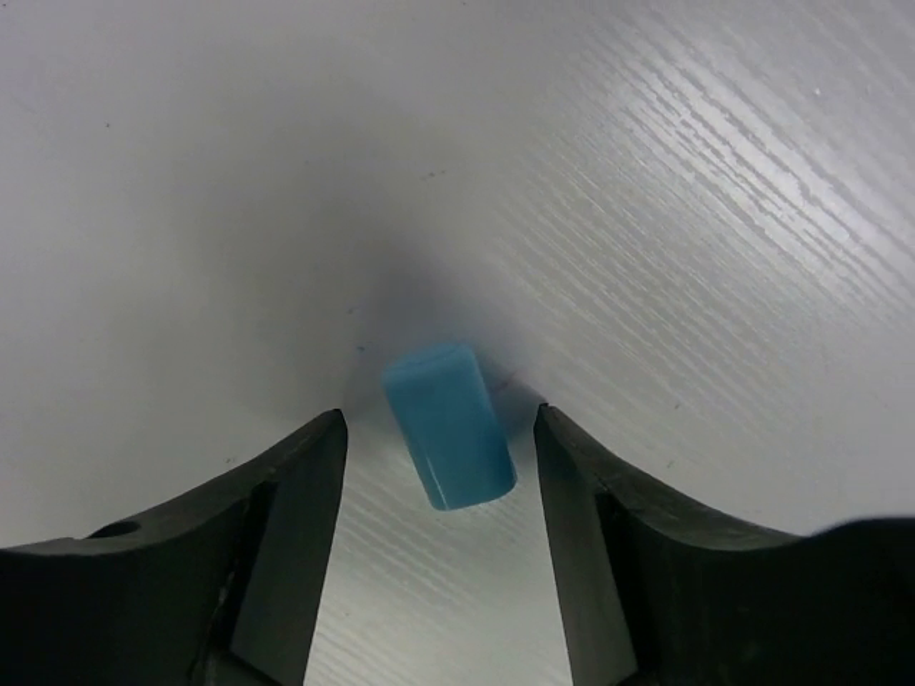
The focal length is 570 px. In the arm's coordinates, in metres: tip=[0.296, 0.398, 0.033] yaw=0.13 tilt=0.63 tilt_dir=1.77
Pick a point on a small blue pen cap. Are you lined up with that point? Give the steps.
Small blue pen cap: pixel (436, 393)
Where the gripper would land if lowered vertically: (440, 420)
Offset right in the picture ≈ -0.001 m
Offset up in the picture ≈ 0.010 m
Picture right, in the arm's axes = (cos(yaw), sin(yaw)) = (cos(0.13), sin(0.13)) = (0.992, 0.130)
Picture up, in the arm's axes = (-sin(yaw), cos(yaw)) = (-0.130, 0.992)
Move = offset right · picture right + offset up · picture up = -0.001 · (0.992, 0.130) + 0.010 · (-0.130, 0.992) = (-0.002, 0.010) m
Goal = tip + move = (0.296, 0.398) + (-0.002, 0.010) = (0.294, 0.408) m
Distance to move = √((-0.002)² + 0.010²) = 0.010 m
Lined up (within 0.02 m)? 0.010 < 0.02, so yes
